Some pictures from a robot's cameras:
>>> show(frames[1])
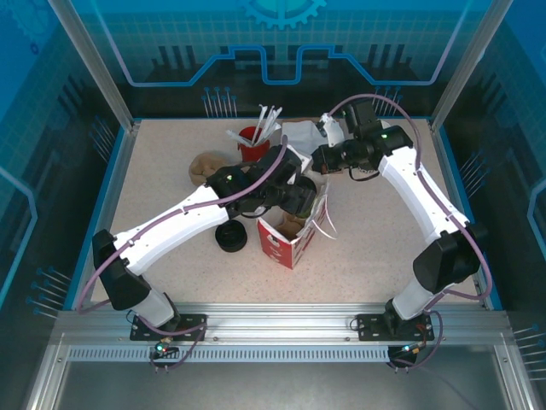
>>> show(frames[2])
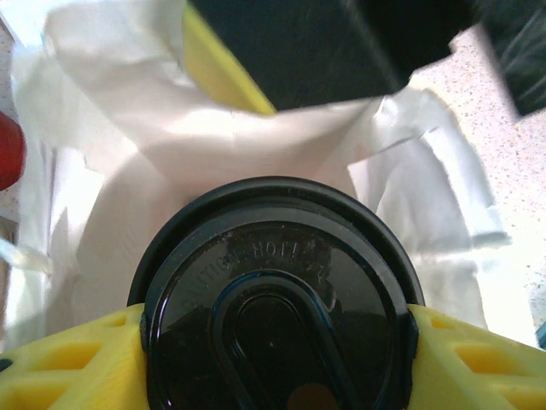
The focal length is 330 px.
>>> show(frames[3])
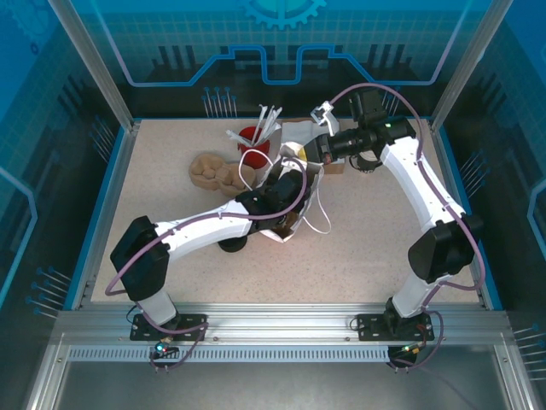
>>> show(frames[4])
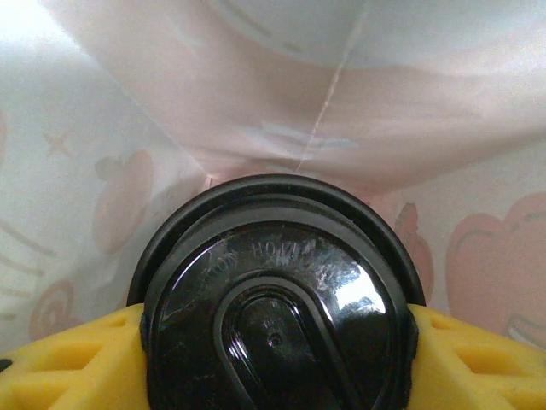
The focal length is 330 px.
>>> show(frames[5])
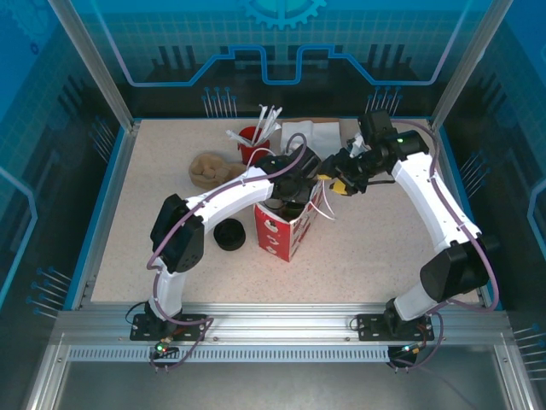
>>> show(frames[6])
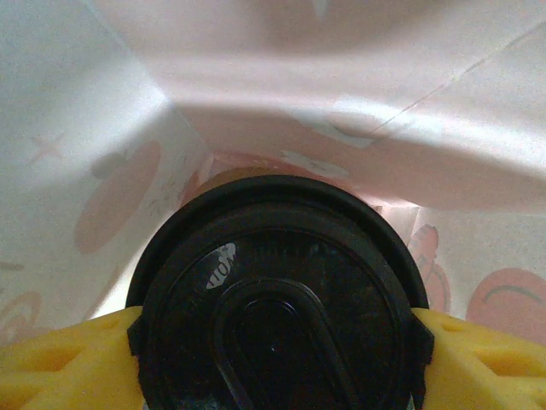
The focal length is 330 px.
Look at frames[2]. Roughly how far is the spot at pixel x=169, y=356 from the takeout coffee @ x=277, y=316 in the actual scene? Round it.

Roughly 1 inch in a straight line.

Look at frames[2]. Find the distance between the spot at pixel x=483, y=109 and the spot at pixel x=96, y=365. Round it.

Just about 20 inches.

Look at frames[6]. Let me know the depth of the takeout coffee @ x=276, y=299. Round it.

The depth is 3 inches.

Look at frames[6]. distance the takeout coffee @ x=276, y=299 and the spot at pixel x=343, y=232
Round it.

1 inch

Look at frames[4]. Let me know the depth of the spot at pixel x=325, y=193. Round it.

About 4 inches from the camera.

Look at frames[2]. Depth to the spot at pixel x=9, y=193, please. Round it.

Approximately 14 inches.

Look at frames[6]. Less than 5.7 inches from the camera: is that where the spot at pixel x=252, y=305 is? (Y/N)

Y.

